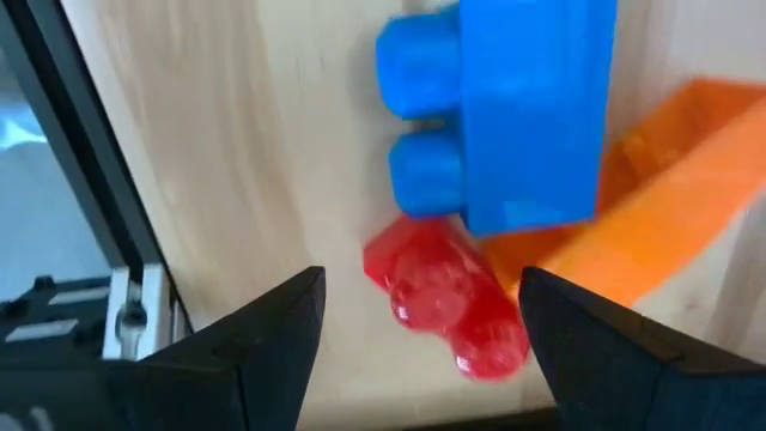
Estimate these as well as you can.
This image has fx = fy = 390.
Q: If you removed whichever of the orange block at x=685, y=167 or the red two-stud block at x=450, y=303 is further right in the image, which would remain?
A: the red two-stud block
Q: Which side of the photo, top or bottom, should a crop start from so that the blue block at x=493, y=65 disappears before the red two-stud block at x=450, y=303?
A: top
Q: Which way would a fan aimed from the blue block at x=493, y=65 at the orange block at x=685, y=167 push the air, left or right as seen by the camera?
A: right
